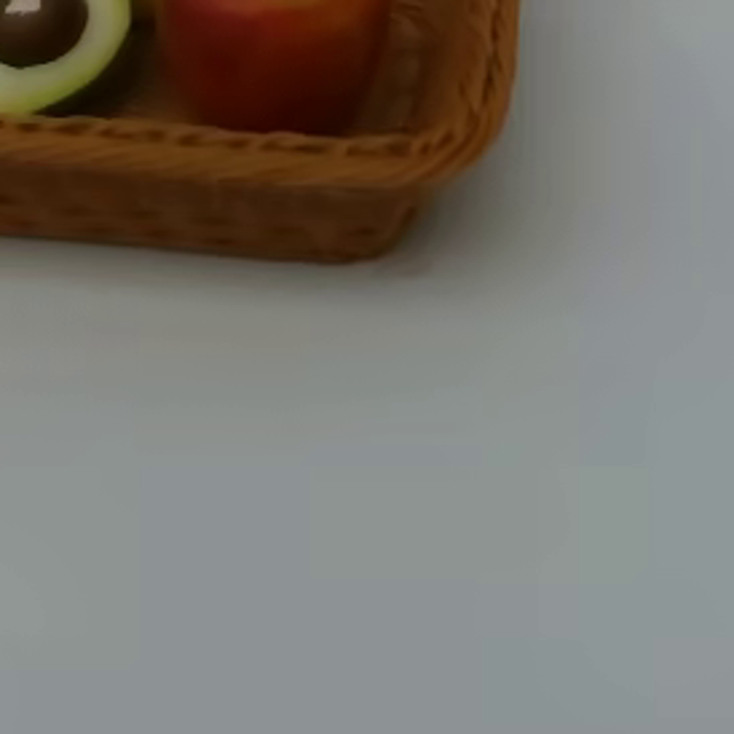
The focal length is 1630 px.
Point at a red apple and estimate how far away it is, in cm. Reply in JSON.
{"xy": [271, 6], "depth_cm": 53.4}
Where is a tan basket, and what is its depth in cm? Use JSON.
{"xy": [54, 196], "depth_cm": 54.1}
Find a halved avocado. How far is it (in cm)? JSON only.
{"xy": [22, 22], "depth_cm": 56.5}
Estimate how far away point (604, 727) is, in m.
0.440
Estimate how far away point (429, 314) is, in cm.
54.9
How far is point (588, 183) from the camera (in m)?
0.596
